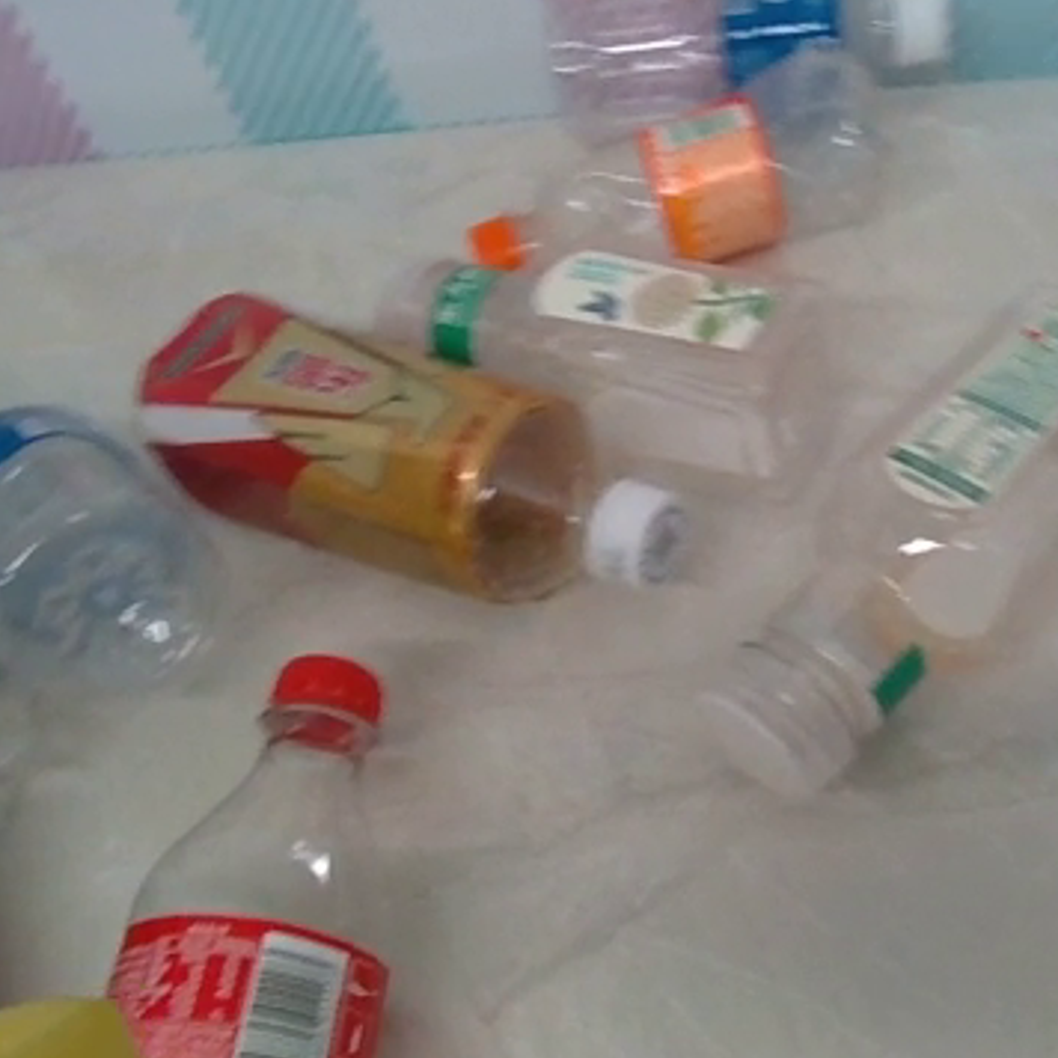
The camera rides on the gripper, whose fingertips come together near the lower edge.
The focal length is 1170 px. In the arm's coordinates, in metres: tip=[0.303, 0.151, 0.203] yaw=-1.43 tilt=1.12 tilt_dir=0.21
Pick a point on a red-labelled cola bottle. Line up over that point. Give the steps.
Red-labelled cola bottle: at (251, 1011)
Going straight down, the gripper lands: below the image
Gap right in the image ≈ -0.119 m
Gap up in the image ≈ 0.056 m
Image right, in the arm's axes = (cos(yaw), sin(yaw)) = (cos(-1.43), sin(-1.43)) = (0.140, -0.990)
Image up, in the arm's axes = (-sin(yaw), cos(yaw)) = (0.990, 0.140)
Move = gap right * image right + gap up * image up = -0.119 * (0.140, -0.990) + 0.056 * (0.990, 0.140) = (0.039, 0.126) m
Target = tip + move = (0.303, 0.151) + (0.039, 0.126) = (0.342, 0.277) m
Length of the move = sqrt(0.039^2 + 0.126^2) = 0.132 m
Already lined up (within 0.02 m)? 0.132 >= 0.02, so no
